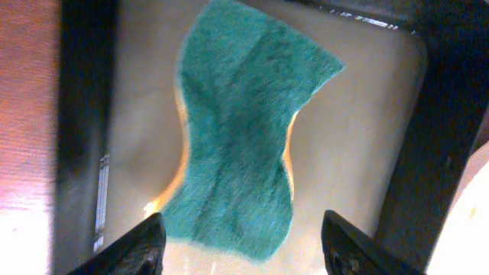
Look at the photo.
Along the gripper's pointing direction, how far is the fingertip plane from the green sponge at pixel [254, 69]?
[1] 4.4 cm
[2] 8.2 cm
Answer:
1
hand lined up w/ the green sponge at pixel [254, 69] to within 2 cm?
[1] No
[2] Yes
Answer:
1
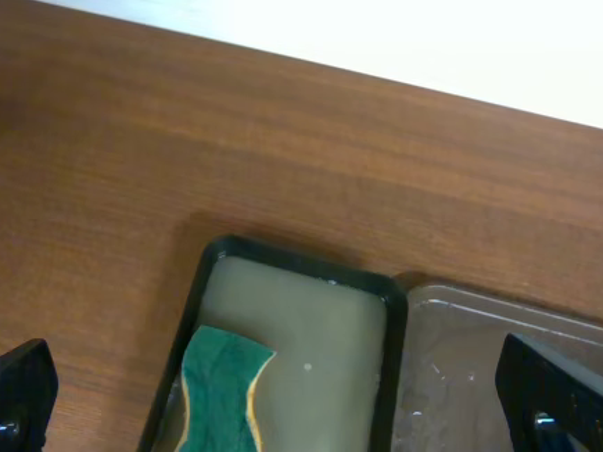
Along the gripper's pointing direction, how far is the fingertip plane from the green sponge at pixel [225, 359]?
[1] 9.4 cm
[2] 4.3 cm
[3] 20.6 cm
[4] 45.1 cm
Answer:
3
